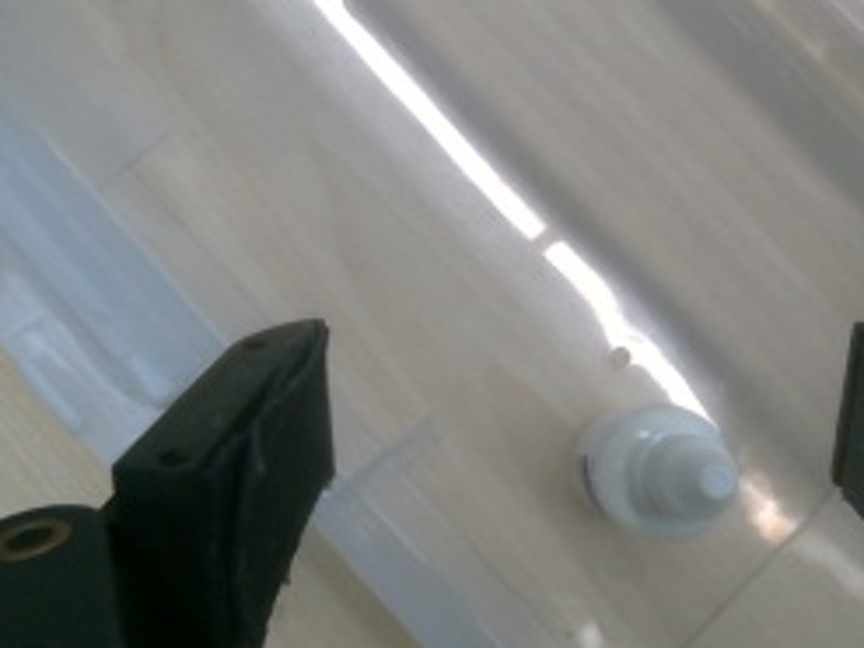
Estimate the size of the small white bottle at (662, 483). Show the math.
True size ≈ 3.0 cm
Edges: (639, 407), (679, 537)
Apparent size = √((679 - 639)² + (537 - 407)²) = 136 px
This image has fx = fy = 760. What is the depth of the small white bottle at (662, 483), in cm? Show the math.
Distance from the camera = focal length · true size / apparent size = 760 · 3.0 / 136 = 16.8 cm
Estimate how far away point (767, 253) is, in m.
0.23
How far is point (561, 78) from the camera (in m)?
0.24
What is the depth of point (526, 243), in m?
0.23
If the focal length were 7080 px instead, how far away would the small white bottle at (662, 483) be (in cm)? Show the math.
Distance from the camera = focal length · true size / apparent size = 7080 · 3.0 / 136 = 156.2 cm
